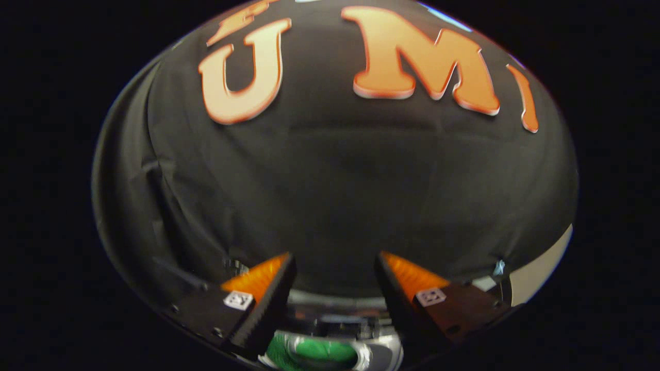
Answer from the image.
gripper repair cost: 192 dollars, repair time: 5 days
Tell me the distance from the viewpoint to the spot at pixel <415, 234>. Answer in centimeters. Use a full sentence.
From where the picture was taken, the spot at pixel <415, 234> is about 44.2 cm away.
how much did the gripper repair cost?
192 dollars
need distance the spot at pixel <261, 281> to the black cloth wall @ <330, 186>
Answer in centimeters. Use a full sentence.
The straight-line distance between the spot at pixel <261, 281> and the black cloth wall @ <330, 186> is 31.6 cm.
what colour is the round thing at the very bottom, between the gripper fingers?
green
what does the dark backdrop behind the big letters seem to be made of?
cloth or fabric
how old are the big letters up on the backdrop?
can't tell from the photo
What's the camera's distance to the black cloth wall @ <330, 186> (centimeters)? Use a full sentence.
The distance from the camera to the black cloth wall @ <330, 186> is 39.6 cm.
